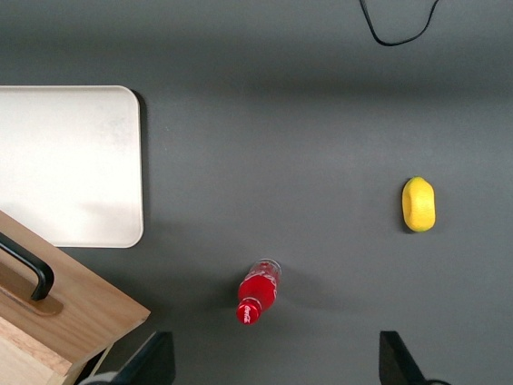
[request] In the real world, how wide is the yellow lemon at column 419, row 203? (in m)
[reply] roughly 0.052 meters
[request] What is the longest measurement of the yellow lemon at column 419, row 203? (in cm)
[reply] roughly 8.6 centimeters
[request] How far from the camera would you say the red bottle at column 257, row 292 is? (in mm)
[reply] roughly 454 millimeters
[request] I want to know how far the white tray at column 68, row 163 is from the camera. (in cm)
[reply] roughly 59.1 centimeters
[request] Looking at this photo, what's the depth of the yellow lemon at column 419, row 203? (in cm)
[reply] roughly 52.7 centimeters
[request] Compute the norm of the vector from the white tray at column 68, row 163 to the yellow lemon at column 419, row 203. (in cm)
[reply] roughly 58.1 centimeters
